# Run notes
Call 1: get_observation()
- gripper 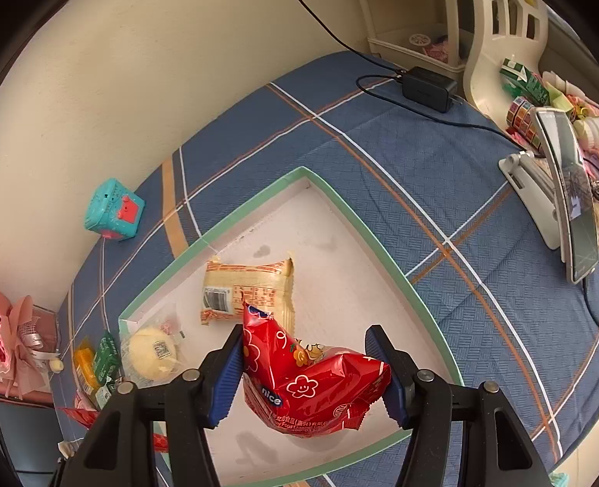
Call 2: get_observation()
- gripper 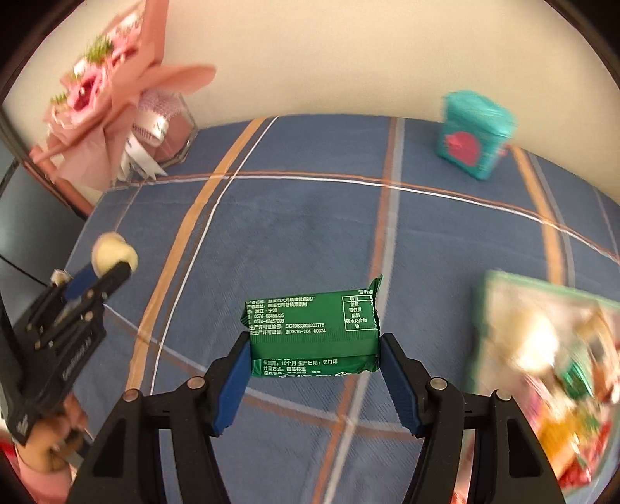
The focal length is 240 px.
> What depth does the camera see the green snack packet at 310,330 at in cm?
11.2 cm
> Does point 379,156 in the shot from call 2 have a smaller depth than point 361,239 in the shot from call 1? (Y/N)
N
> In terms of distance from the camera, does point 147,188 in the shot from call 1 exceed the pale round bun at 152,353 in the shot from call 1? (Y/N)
Y
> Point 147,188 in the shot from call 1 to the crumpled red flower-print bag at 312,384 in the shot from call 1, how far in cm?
43.2 cm
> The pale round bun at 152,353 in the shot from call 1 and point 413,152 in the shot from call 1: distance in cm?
33.5 cm
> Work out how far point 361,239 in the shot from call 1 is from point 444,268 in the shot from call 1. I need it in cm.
7.4 cm
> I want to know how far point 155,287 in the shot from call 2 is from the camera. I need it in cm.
23.6 cm
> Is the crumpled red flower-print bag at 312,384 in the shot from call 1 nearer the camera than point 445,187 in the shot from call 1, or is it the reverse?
the crumpled red flower-print bag at 312,384 in the shot from call 1
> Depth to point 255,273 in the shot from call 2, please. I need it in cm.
22.0 cm
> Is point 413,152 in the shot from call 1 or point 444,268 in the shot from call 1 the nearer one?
point 444,268 in the shot from call 1
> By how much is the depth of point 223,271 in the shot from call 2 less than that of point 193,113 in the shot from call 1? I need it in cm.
13.6 cm
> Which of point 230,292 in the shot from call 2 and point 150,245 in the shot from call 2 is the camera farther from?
point 150,245 in the shot from call 2
